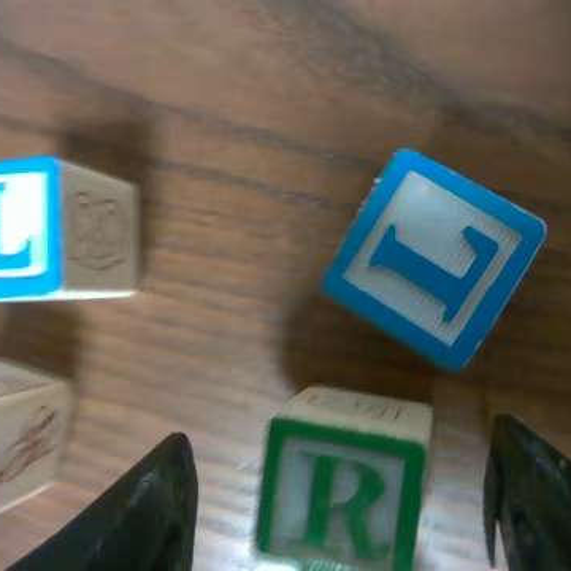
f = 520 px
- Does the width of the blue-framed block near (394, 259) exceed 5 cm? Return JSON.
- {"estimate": false}
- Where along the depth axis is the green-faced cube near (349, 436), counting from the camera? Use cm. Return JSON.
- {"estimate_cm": 9.4}
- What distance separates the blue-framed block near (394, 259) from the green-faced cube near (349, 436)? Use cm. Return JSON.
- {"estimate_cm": 3.4}
